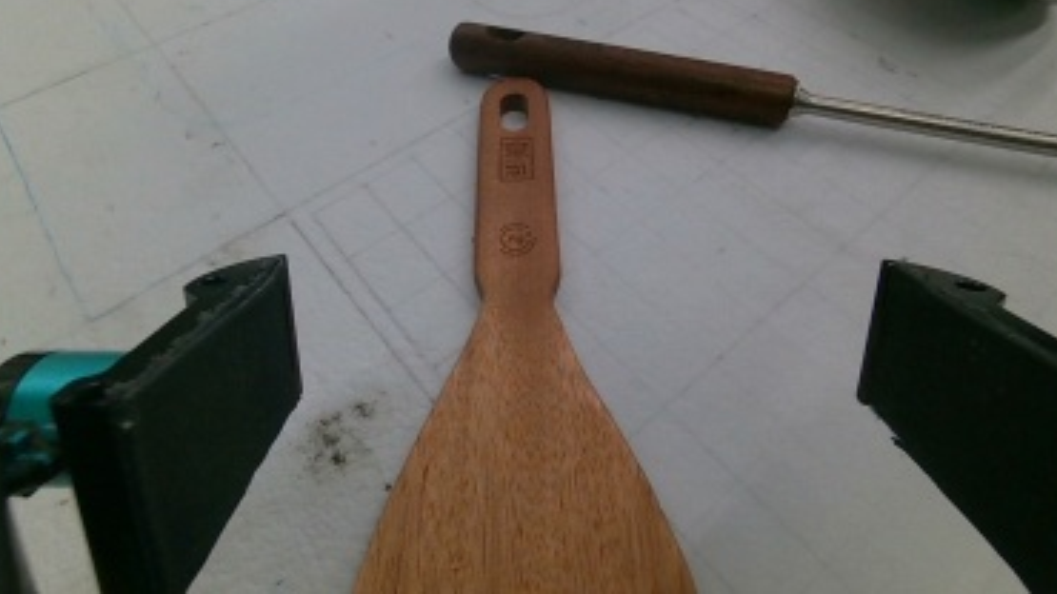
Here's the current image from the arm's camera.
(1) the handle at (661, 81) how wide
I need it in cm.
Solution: approximately 1.7 cm
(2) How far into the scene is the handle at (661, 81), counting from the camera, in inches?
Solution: approximately 8.7 in
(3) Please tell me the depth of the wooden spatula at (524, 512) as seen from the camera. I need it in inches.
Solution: approximately 5.4 in
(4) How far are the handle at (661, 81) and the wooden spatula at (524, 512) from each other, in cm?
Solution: approximately 15.4 cm
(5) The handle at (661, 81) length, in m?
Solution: approximately 0.126 m
